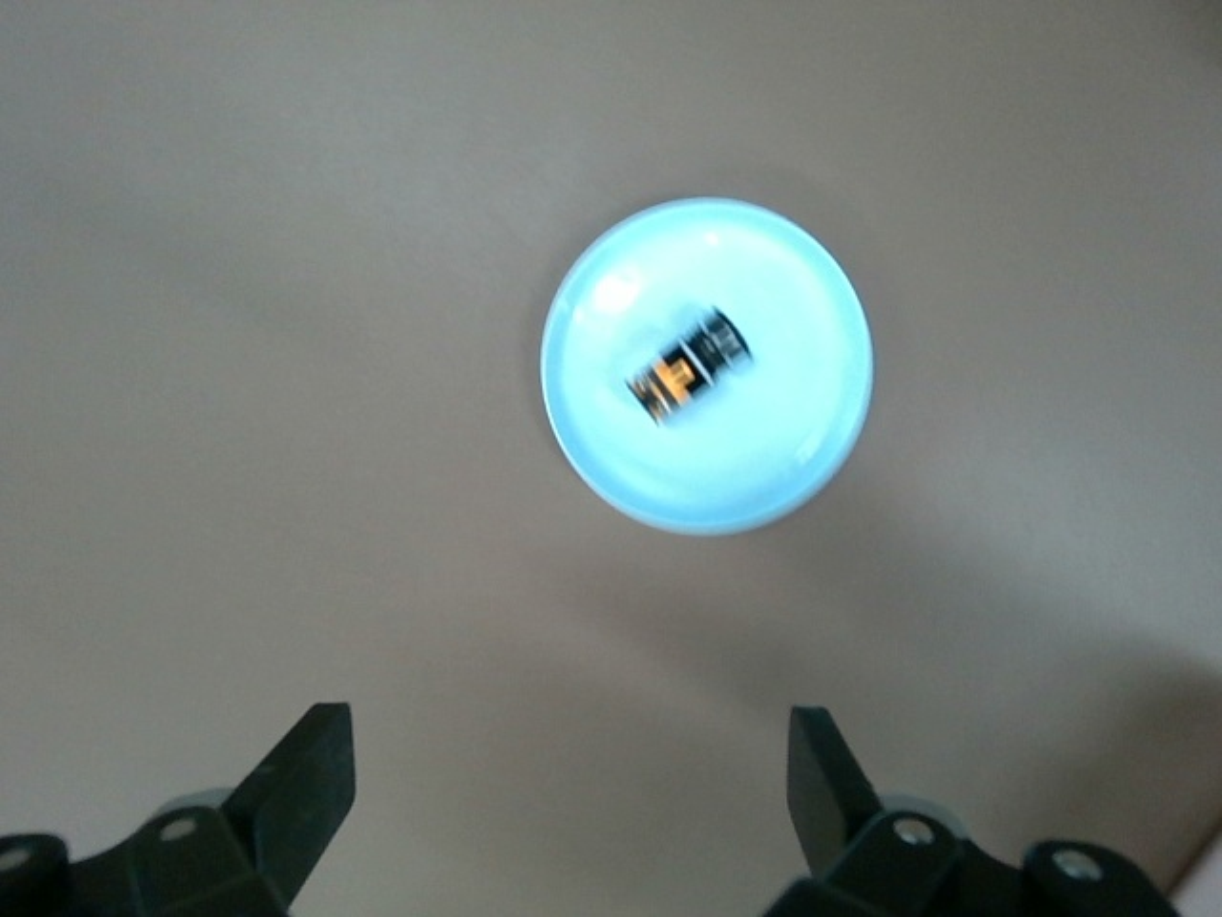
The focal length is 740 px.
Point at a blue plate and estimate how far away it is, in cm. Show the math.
Location: (753, 447)
Endpoints: (589, 249), (823, 484)
Size in the image = sqrt((823 - 589)^2 + (484 - 249)^2) = 332 px
Actual size: about 19.1 cm
Distance from the camera = focal length * actual size / size in the image = 740 * 19.1 / 332 = 42.6 cm
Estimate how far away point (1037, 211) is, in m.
0.417
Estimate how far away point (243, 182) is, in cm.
43.3
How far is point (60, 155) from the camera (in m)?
0.434
